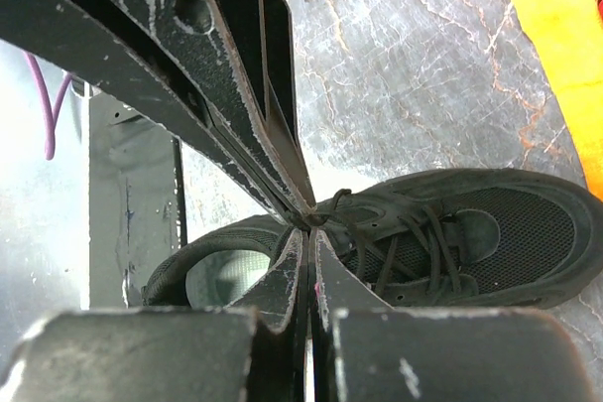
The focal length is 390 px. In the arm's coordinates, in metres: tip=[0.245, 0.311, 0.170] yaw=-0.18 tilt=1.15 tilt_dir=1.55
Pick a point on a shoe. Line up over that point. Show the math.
Shoe: at (516, 236)
Spot straight below the gripper: (350, 254)
Gap right in the image ≈ 0.084 m
Gap up in the image ≈ 0.008 m
Image right, in the arm's axes = (cos(yaw), sin(yaw)) = (cos(-0.18), sin(-0.18)) = (0.984, -0.179)
Image up, in the arm's axes = (-sin(yaw), cos(yaw)) = (0.179, 0.984)
Move = gap right × image right + gap up × image up = 0.084 × (0.984, -0.179) + 0.008 × (0.179, 0.984) = (0.084, -0.007) m
Target = tip + move = (0.245, 0.311) + (0.084, -0.007) = (0.329, 0.304) m
Length of the move = √(0.084² + (-0.007)²) = 0.084 m
Lined up before moving (within 0.02 m)? 0.084 ≥ 0.02, so no
